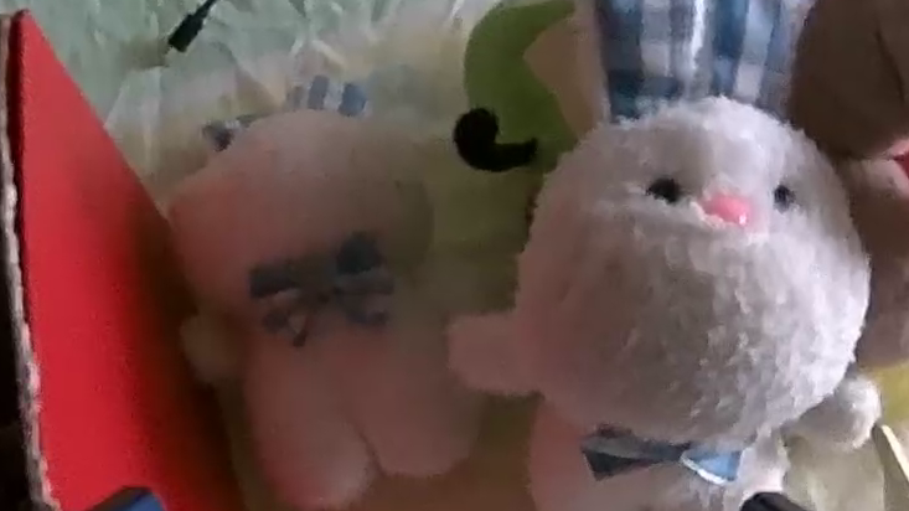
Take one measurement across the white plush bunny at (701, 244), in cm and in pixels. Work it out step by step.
Real span ≈ 7.0 cm
Edge pixels: (543, 186), (865, 305)
Apparent span = √((865 − 543)² + (305 − 186)²) = 343 px
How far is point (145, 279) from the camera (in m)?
0.26
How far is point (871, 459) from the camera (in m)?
0.25
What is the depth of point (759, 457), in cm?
21.3
